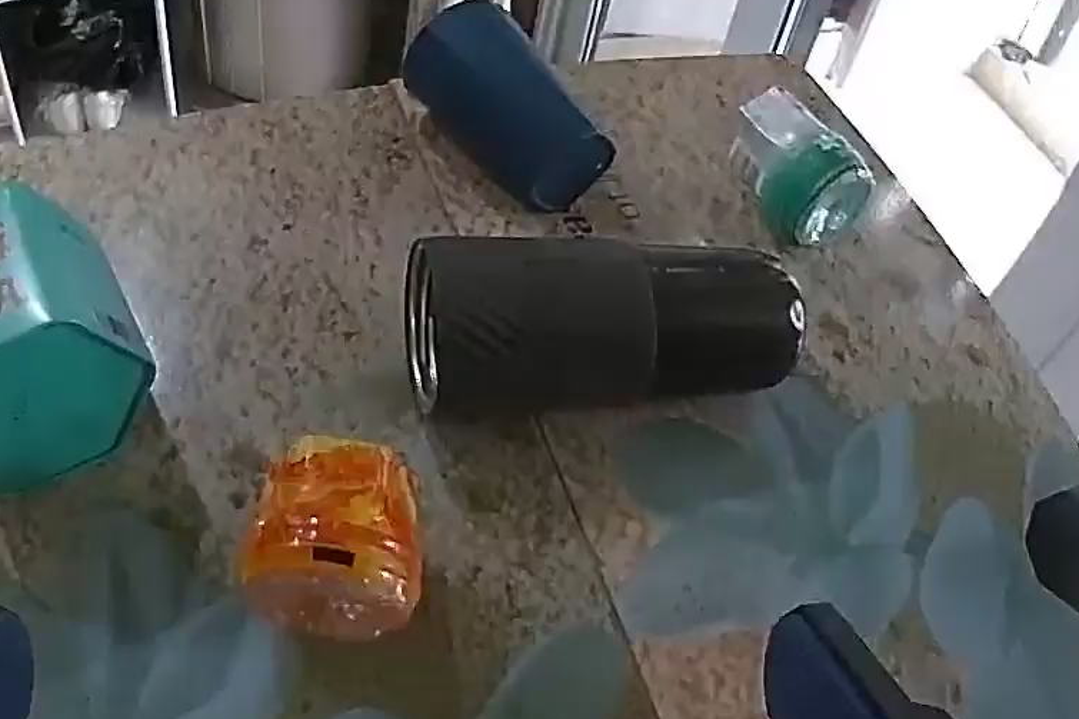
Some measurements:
Point to the teal hexagonal tin, then give the depth in meters.
x=16, y=339, 0.256m
Find a black tumbler cup and give the pixel.
x=595, y=325
Hey, how wide's the orange jar? [meters] Digits only.
0.055
Edge to edge, how wide is the dark blue cup? [meters] Digits only.
0.059
